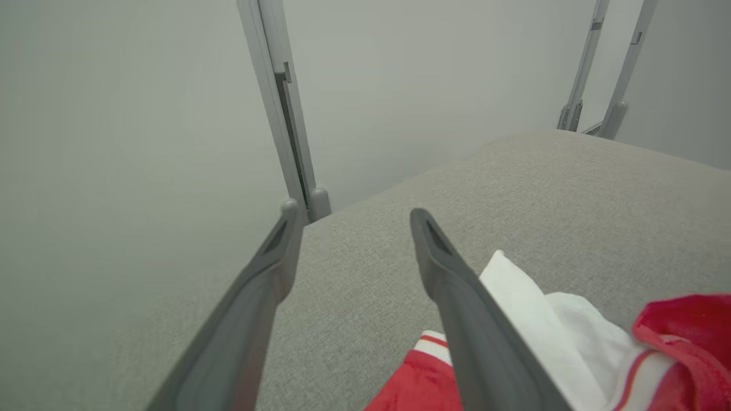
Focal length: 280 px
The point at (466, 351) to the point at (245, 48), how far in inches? 19.3in
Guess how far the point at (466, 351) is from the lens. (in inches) 2.4in
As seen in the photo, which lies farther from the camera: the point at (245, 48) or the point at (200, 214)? the point at (200, 214)
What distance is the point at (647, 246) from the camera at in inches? 9.6in
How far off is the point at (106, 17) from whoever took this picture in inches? 12.8in
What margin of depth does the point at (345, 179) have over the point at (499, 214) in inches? 13.0in
